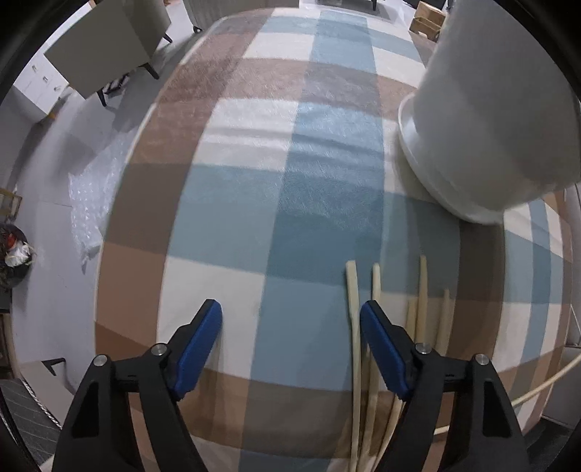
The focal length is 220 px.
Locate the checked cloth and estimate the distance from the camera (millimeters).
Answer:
(291,203), 128 millimeters

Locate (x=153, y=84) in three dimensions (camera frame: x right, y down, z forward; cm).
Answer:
(-52.9, -63.3, 56.6)

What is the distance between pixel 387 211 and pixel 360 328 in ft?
0.235

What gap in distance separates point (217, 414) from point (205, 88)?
24.6 centimetres

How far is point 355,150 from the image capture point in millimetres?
134

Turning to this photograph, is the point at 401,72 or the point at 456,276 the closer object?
the point at 456,276

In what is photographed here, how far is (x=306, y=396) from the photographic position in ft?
0.366

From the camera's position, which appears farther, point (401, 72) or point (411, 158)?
point (401, 72)

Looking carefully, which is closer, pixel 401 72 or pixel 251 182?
pixel 251 182

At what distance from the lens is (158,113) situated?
14.1 centimetres

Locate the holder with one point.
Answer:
(487, 120)

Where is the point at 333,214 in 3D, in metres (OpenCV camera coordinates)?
(0.025, -0.019, 0.128)

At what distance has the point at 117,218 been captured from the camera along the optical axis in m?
0.128

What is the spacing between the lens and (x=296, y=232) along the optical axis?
12.6 centimetres

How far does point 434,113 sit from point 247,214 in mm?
122

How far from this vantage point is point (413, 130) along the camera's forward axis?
109mm

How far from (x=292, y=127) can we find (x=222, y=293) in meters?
0.116

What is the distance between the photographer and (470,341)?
114 millimetres

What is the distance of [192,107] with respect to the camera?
141mm
